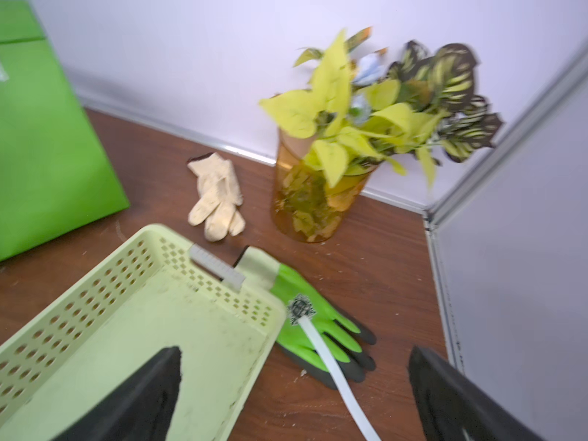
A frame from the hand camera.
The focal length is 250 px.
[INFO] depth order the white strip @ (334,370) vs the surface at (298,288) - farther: surface at (298,288)
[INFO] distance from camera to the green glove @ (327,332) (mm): 358
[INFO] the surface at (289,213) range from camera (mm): 419
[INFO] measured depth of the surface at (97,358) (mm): 287
